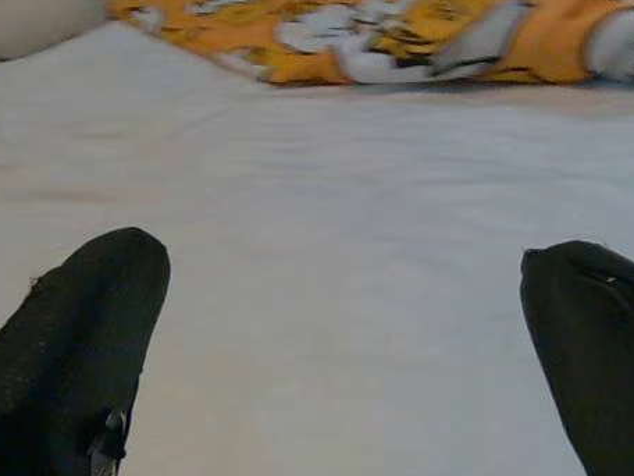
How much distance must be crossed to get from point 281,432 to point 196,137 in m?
0.382

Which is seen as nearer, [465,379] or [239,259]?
[465,379]

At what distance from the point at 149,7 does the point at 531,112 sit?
741 millimetres

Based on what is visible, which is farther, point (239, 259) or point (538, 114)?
point (538, 114)

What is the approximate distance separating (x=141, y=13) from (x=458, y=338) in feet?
2.863

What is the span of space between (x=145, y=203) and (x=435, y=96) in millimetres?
310

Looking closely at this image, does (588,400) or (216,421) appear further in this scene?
(216,421)

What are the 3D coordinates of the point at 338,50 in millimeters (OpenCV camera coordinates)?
(24, -203, 612)

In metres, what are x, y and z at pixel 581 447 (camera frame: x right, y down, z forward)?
(0.038, 0.030, 0.083)

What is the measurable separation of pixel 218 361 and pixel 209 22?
2.187 feet

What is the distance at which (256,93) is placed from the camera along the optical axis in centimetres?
66.8

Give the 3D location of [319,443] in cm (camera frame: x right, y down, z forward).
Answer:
(0.1, 11.2, 31.2)

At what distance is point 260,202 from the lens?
0.495 meters

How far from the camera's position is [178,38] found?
0.855 metres

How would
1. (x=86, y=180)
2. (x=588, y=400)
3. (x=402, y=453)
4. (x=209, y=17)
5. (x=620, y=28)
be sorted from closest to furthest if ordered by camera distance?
1. (x=588, y=400)
2. (x=402, y=453)
3. (x=620, y=28)
4. (x=86, y=180)
5. (x=209, y=17)

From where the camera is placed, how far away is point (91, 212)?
53.1 cm

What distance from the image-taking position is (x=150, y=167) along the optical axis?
0.578 meters

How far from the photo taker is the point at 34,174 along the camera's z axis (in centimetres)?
61.3

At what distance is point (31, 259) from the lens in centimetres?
49.0

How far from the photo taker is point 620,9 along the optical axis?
495mm

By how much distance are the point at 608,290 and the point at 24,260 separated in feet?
1.661

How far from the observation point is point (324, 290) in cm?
40.0

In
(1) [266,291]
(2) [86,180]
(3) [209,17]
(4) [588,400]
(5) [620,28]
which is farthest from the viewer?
(3) [209,17]
